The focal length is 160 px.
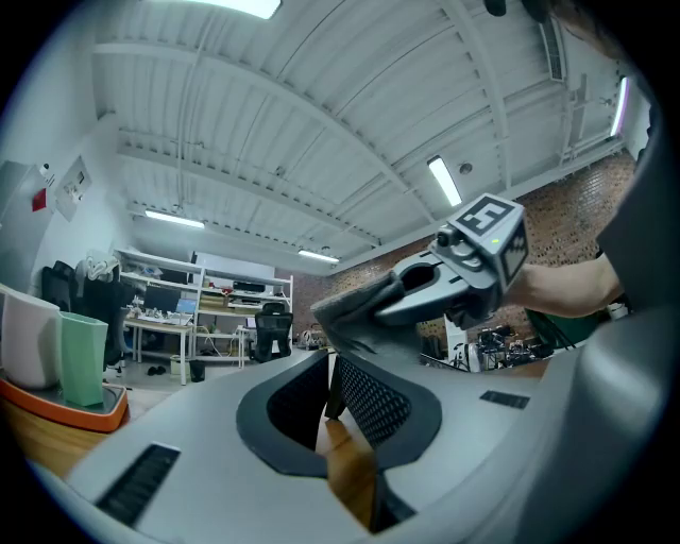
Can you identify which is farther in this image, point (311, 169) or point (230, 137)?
point (311, 169)

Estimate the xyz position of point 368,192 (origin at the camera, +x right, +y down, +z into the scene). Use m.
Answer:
(0.550, -1.464, 2.785)

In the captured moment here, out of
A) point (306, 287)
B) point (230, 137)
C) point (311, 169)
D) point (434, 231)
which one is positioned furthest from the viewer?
point (306, 287)

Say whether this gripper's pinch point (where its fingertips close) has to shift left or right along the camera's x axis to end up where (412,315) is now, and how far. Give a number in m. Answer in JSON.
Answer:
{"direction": "right", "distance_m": 0.065}

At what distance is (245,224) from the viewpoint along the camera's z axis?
346.5 centimetres

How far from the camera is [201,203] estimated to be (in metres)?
2.56

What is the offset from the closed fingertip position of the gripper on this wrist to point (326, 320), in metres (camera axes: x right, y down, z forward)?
(-0.020, -0.004, 0.046)

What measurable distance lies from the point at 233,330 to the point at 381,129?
435.3 centimetres

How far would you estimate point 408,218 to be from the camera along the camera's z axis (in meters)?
3.50

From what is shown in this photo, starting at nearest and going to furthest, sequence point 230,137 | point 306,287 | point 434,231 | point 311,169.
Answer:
1. point 230,137
2. point 311,169
3. point 434,231
4. point 306,287

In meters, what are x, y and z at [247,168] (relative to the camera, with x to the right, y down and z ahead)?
(-1.448, -1.632, 2.080)

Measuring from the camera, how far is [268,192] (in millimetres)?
2568

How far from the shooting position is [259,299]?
3.26m

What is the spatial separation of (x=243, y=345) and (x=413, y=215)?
450.3 cm

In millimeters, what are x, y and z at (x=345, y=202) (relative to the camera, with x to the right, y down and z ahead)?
(144, -1367, 3026)

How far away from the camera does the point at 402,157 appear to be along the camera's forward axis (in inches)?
80.50

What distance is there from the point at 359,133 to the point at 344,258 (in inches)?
160.35

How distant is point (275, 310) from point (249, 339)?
4.028ft

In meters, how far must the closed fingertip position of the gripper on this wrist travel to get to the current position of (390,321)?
0.06

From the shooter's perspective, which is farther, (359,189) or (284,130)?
(359,189)

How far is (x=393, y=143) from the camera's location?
1.83 meters

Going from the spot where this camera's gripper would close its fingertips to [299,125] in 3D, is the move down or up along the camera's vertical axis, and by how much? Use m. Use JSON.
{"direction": "up", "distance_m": 1.884}

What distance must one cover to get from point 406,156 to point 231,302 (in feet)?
13.44

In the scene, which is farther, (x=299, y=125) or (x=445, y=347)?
(x=445, y=347)

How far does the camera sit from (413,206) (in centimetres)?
310.3

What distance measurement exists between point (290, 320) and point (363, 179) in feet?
8.26

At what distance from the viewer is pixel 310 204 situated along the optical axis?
305.1cm
